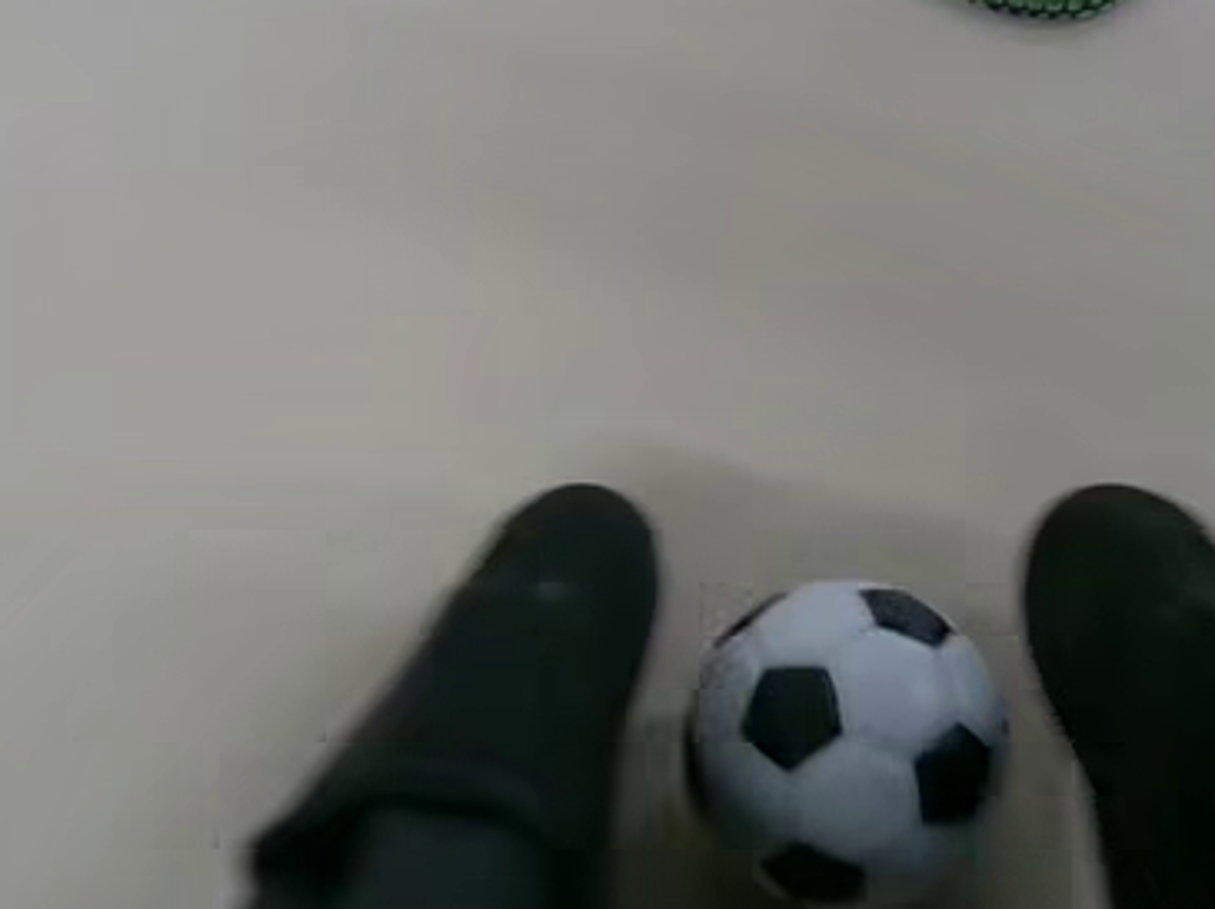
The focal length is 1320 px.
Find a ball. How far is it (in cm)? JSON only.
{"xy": [843, 727], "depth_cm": 8.9}
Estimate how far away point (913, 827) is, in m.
0.087
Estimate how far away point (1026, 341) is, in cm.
12.0
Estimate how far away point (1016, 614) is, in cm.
9.9
